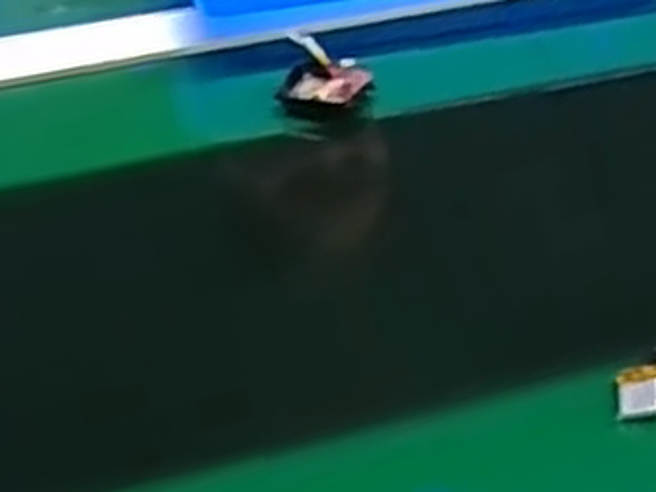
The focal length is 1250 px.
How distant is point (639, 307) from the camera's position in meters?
1.751

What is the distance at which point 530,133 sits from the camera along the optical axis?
1675mm

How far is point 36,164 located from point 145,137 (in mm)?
65

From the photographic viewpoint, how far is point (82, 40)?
27.62 inches

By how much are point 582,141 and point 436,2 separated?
0.975m

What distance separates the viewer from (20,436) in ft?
4.548

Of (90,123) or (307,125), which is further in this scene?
(90,123)

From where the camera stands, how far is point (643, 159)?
5.515ft

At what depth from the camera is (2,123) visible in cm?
71.0

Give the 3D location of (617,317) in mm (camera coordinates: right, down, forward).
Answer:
(410, 101, 1754)

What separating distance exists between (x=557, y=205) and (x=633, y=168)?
11.6 centimetres

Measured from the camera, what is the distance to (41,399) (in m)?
1.388

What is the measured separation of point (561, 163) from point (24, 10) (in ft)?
3.497

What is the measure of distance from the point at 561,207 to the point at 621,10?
98.9 cm

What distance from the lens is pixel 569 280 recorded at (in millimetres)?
1770

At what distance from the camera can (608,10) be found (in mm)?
744

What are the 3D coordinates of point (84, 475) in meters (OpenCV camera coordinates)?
(-0.273, 0.257, 1.434)

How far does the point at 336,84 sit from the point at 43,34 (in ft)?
0.573

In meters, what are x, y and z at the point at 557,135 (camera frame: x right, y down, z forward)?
(0.312, -0.150, 1.675)
